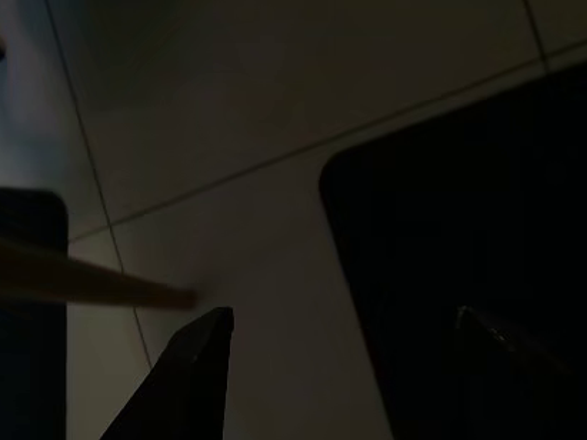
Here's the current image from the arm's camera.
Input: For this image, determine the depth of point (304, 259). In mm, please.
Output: It's about 664 mm away.
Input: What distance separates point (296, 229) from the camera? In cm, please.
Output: The depth is 66.9 cm.
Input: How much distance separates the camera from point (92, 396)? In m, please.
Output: Roughly 0.788 m from the viewpoint.
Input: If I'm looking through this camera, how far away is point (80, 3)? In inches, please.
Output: 31.7 in, roughly.
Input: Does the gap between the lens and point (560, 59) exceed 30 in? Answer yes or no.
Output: no
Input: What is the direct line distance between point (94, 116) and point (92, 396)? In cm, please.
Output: ~37.8 cm
